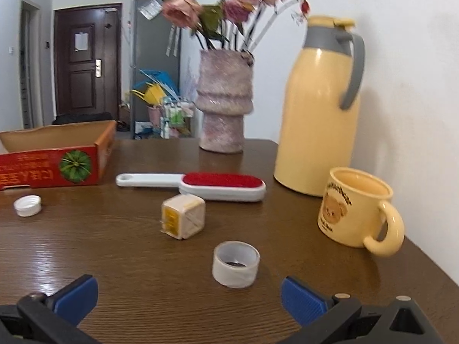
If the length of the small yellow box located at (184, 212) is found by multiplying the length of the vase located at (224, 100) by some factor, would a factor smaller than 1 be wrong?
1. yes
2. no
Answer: 2. no
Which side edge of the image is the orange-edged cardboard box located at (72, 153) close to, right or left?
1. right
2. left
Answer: 2. left
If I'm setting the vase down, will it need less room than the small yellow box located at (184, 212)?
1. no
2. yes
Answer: 1. no
